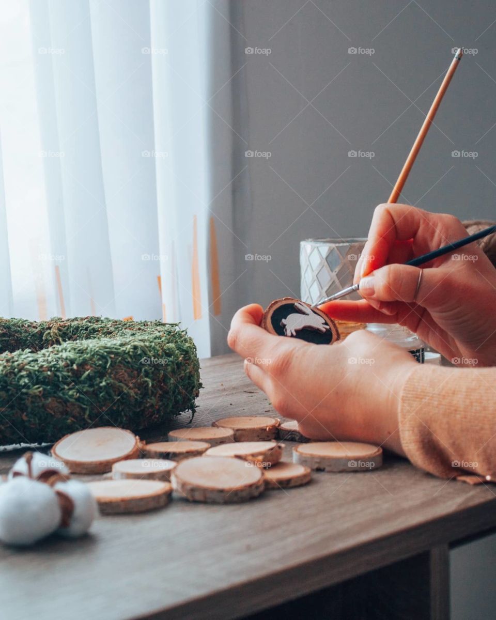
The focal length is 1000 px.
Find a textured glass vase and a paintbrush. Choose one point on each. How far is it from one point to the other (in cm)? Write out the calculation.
Textured glass vase: at (328, 266), depth ≈ 72.6 cm
Paintbrush: at (406, 172), depth ≈ 65.8 cm
Difference in the image plane ≈ 7.5 cm
Depth difference = 72.6 - 65.8 = 6.8 cm
Distance = sqrt(difference in the image plane^2 + depth difference^2) = sqrt(7.5^2 + 6.8^2) = 10.1 cm
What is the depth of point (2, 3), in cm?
80.9
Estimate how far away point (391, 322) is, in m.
0.67
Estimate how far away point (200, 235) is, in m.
0.98
